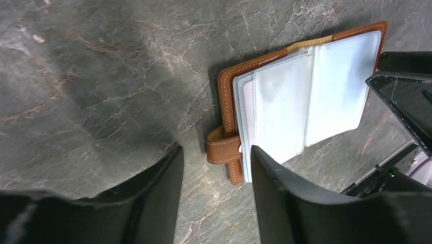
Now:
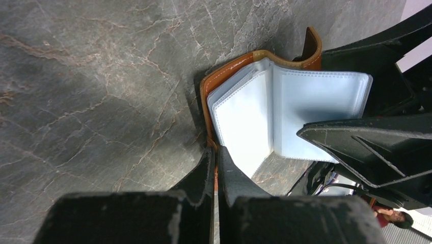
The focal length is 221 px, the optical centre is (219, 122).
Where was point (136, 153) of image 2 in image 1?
[163, 141]
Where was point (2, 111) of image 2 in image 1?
[64, 90]
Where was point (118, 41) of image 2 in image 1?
[158, 41]
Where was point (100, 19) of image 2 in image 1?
[144, 22]
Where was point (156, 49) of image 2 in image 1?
[190, 50]
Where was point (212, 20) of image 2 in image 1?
[248, 27]
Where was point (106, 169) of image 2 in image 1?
[136, 150]
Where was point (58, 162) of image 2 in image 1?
[98, 137]
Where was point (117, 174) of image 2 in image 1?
[145, 157]
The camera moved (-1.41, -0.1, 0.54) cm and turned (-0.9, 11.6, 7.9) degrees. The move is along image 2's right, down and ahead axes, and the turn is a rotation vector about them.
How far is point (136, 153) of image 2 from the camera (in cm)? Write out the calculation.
Same point in image 1: (163, 141)
Lens distortion: small
Without the rotation = (163, 141) rotated by (0.9, -11.6, -7.9) degrees = (116, 150)
Parallax in x = 116 − 136 = -20 px
Pixels from centre = 116 − 219 = -103 px
Depth = (focal length × move right − pixels from centre × move ahead) ÷ parallax = (221 × (-1.41) − (-103) × 0.54) ÷ (-20) = (-311.61 − (-55.62)) ÷ (-20) = -255.99 ÷ (-20) = 12.8 cm
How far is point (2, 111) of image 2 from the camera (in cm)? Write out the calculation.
Same point in image 1: (64, 90)
Lens distortion: small
Without the rotation = (64, 90) rotated by (0.9, -11.6, -7.9) degrees = (-19, 109)
Parallax in x = -19 − 2 = -21 px
Pixels from centre = -19 − 219 = -238 px
Depth = (focal length × move right − pixels from centre × move ahead) ÷ parallax = (221 × (-1.41) − (-238) × 0.54) ÷ (-21) = (-311.61 − (-128.52)) ÷ (-21) = -183.09 ÷ (-21) = 8.7 cm
